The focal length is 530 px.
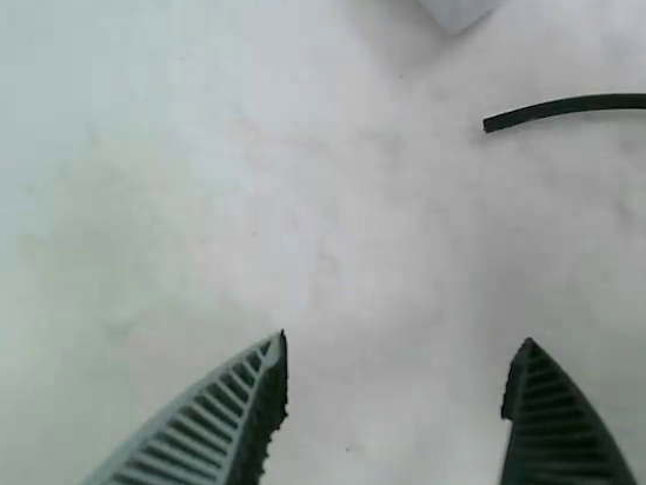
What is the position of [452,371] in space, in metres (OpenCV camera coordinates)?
(0.038, 0.038, 0.155)

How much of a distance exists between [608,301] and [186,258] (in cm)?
13.2

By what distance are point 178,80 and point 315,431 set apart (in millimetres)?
135

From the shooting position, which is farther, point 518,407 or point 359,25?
point 359,25

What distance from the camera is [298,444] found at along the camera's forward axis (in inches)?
6.35

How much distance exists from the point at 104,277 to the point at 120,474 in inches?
4.75

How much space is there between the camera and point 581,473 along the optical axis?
8.4cm

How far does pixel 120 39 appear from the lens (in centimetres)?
21.2

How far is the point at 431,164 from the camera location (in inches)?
6.68

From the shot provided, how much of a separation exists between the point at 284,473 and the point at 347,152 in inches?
4.08

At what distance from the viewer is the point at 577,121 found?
16.1cm

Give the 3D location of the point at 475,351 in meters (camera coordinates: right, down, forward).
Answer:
(0.044, 0.032, 0.154)

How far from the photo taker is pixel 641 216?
0.151 m

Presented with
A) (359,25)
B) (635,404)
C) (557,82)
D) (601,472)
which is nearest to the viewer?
(601,472)

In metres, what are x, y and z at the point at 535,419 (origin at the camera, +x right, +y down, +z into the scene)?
(0.039, 0.032, 0.097)

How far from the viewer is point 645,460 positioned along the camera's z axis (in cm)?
13.8

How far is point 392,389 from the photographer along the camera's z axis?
15.8 centimetres

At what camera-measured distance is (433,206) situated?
166mm

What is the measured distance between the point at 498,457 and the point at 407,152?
9.4 cm

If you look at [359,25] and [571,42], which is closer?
[571,42]

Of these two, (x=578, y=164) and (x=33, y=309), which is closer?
(x=578, y=164)

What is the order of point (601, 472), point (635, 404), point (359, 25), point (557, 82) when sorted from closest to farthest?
point (601, 472), point (635, 404), point (557, 82), point (359, 25)

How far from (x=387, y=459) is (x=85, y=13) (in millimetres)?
206
